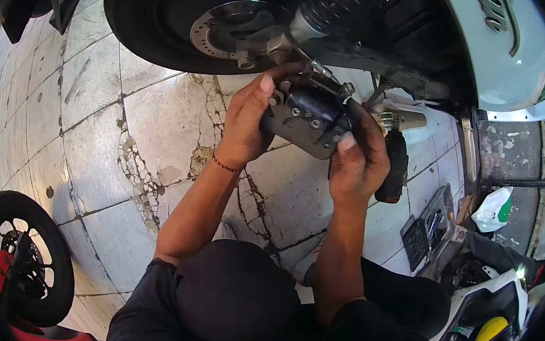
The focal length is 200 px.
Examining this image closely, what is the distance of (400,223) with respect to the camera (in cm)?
72.2

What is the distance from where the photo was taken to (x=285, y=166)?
22.92 inches

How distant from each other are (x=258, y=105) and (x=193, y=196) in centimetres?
16.7

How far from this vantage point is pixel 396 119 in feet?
1.29

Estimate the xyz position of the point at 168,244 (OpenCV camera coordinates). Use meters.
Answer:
(-0.170, 0.125, 0.283)

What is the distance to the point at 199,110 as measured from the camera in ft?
1.69

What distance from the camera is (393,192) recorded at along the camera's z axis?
0.38m

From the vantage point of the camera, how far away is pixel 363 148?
21.7 centimetres

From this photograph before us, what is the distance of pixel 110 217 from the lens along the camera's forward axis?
1.507 ft

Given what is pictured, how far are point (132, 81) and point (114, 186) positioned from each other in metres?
0.32

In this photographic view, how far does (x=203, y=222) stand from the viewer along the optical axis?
0.913 ft

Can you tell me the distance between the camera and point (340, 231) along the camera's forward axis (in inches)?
10.30

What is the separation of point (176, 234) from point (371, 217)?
673 mm

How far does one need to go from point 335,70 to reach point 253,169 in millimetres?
445

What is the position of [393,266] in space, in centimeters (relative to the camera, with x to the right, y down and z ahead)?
(57.0, 46.2, 74.5)

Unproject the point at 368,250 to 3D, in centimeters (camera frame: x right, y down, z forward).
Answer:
(38.9, 32.6, 70.1)

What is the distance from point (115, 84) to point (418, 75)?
0.80m
